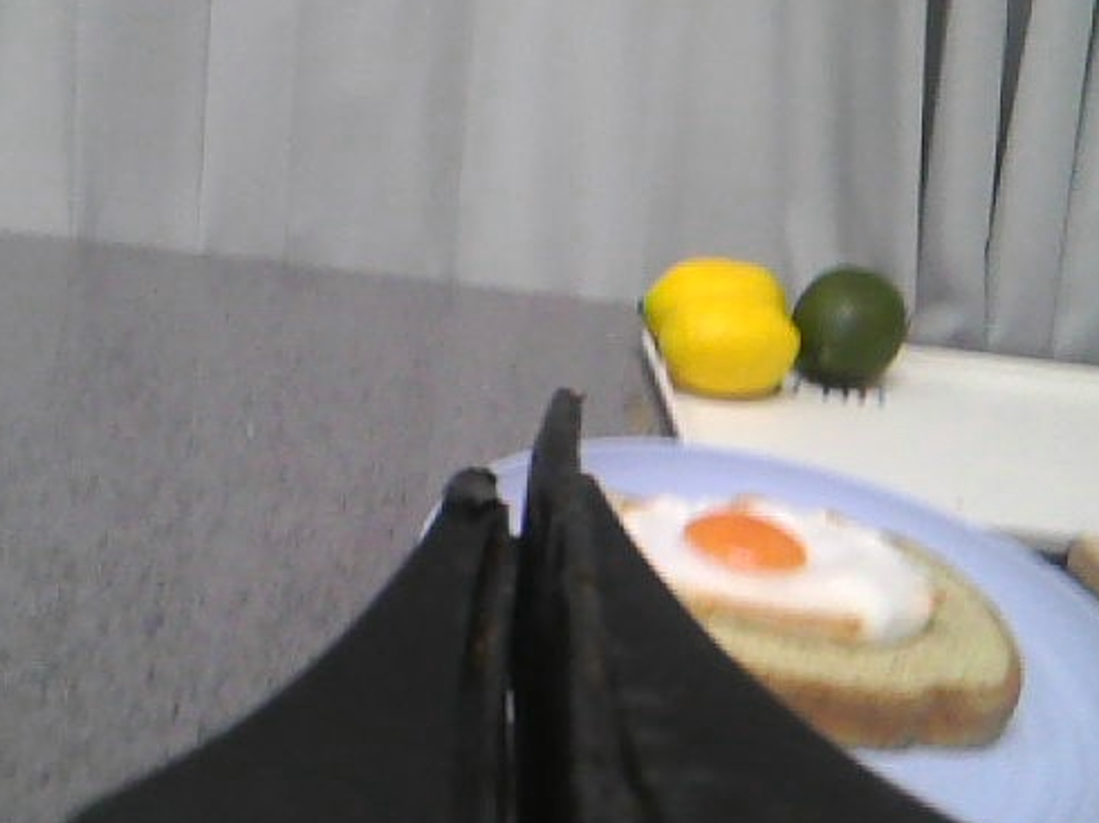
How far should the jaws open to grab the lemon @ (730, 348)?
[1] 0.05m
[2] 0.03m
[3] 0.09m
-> [1]
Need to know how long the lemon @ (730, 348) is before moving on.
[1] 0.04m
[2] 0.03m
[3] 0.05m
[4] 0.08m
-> [4]
